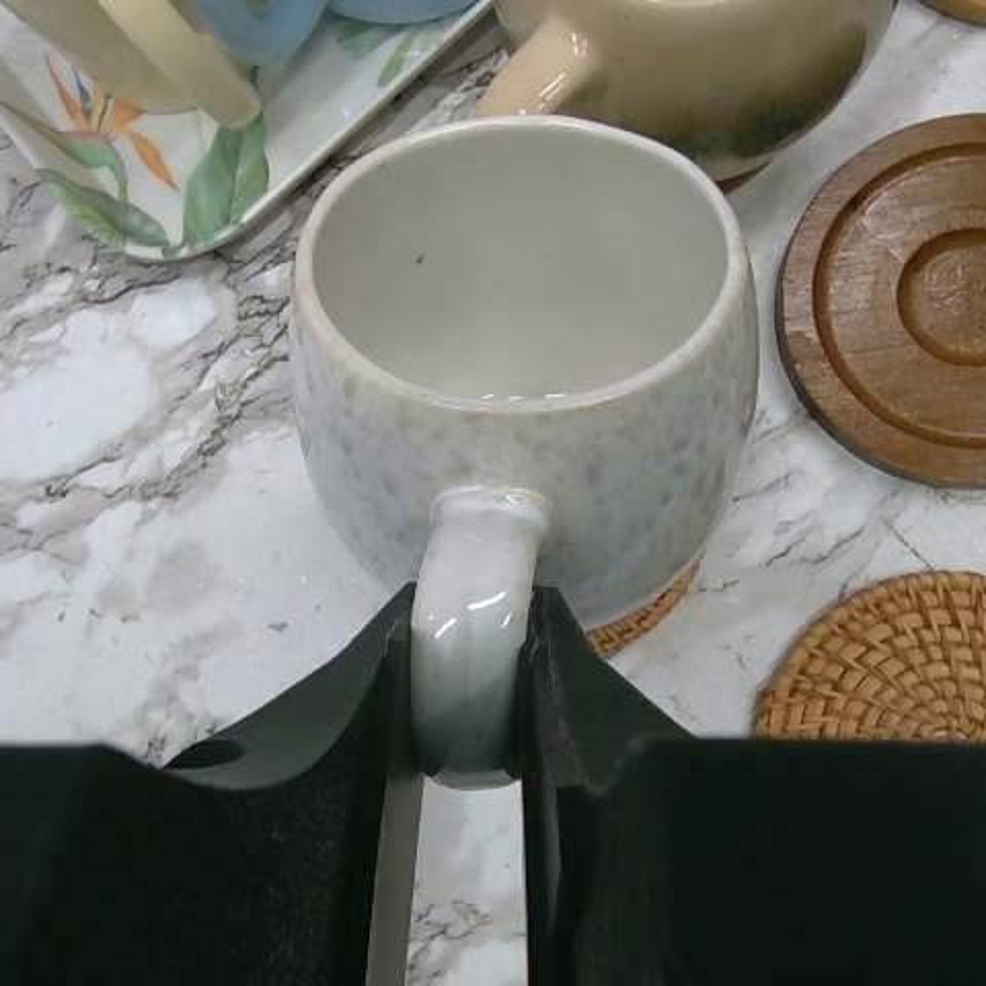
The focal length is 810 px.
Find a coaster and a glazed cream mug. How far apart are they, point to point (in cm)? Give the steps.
Coaster: at (972, 319), depth ≈ 23.2 cm
Glazed cream mug: at (524, 358), depth ≈ 19.2 cm
Difference across the image ≈ 13.2 cm
Depth difference = 23.2 - 19.2 = 4.0 cm
Straight-line distance = √(difference across the image² + depth difference²) = √(13.2² + 4.0²) = 13.8 cm
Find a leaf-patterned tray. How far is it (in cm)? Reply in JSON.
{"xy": [165, 185], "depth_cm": 28.0}
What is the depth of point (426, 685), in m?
0.095
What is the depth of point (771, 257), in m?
0.249
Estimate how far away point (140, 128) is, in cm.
28.4
